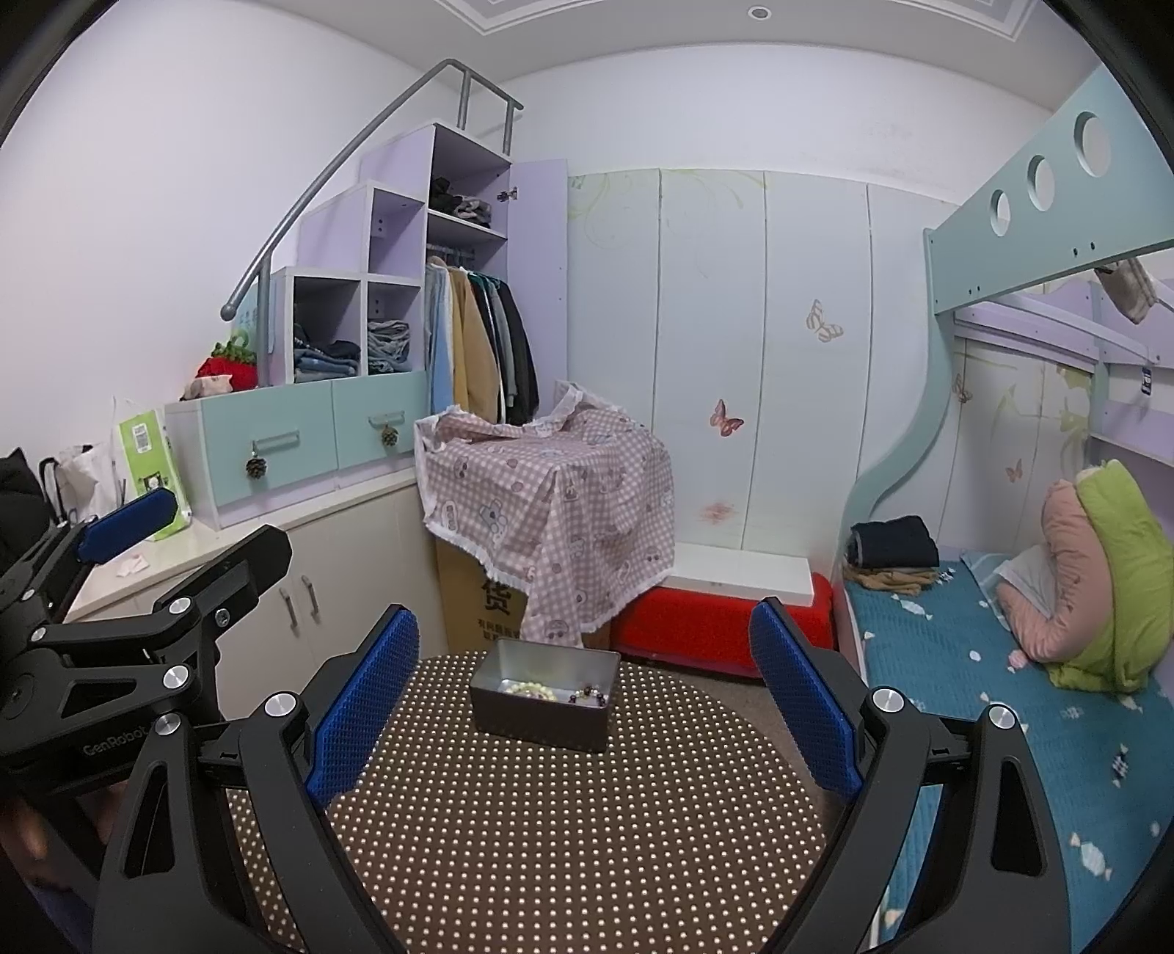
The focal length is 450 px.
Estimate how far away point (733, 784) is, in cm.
35.4
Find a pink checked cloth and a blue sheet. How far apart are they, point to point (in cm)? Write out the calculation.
Pink checked cloth: pixel (560, 501), depth ≈ 106.5 cm
Blue sheet: pixel (939, 643), depth ≈ 89.4 cm
Offset across the image ≈ 110.8 cm
Depth offset = 106.5 − 89.4 = 17.1 cm
Distance = √(offset across the image² + depth offset²) = √(110.8² + 17.1²) = 112.1 cm
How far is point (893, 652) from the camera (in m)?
0.913
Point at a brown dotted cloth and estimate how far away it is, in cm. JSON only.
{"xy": [679, 839], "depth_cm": 29.8}
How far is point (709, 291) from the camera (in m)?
1.500
